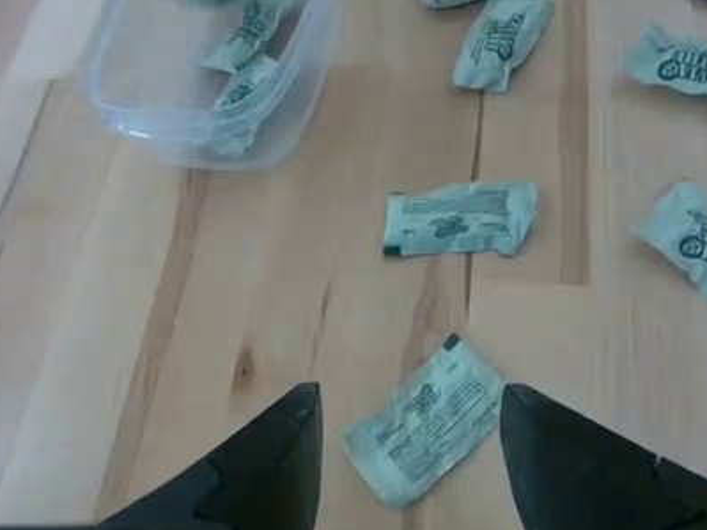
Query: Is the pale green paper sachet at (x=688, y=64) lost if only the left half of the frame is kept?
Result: Yes.
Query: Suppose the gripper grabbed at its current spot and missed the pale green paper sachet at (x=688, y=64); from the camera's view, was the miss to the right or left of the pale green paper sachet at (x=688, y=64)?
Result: Left.
